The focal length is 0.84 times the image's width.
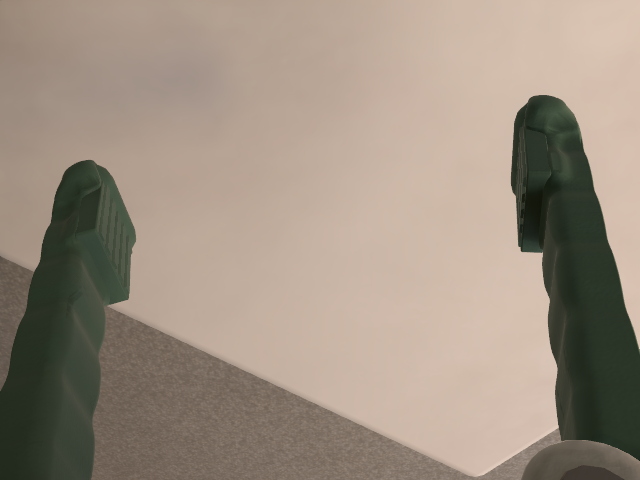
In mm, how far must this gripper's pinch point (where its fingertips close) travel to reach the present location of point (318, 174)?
93

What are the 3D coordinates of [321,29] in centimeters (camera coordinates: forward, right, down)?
(22.8, 0.1, -8.9)

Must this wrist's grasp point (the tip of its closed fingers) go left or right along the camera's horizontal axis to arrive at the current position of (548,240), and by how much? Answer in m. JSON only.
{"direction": "right", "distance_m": 0.054}

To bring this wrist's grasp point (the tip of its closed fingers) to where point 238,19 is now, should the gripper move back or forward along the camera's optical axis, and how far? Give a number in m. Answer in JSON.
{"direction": "forward", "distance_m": 0.050}

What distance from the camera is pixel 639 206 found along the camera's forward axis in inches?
11.00

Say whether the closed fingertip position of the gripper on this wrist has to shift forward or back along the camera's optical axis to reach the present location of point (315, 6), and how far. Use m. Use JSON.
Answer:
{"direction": "forward", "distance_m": 0.048}

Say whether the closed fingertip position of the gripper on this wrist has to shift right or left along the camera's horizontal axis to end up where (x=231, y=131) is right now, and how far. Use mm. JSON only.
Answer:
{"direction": "left", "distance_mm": 40}

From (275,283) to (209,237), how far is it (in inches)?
1.84

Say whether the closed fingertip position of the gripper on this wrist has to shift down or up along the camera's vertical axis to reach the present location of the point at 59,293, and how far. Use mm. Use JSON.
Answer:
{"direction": "down", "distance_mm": 34}

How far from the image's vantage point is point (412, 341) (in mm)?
335

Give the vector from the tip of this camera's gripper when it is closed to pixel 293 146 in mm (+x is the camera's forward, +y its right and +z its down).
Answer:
(84, -10, -23)

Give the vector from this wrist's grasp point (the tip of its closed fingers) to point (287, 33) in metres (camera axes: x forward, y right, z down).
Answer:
(0.054, -0.012, -0.066)

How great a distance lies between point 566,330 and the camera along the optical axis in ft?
0.310

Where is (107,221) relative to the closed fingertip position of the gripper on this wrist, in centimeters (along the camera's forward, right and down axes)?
(-1.9, -5.9, 1.6)

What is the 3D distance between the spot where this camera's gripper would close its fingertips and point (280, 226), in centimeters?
11.3

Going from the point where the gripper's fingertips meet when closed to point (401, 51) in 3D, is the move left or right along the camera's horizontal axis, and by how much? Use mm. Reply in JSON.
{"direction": "right", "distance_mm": 38}

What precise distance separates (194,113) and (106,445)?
1.605 m

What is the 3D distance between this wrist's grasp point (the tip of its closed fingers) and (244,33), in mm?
90

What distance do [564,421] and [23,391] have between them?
9.7 centimetres

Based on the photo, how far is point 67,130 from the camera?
254 mm
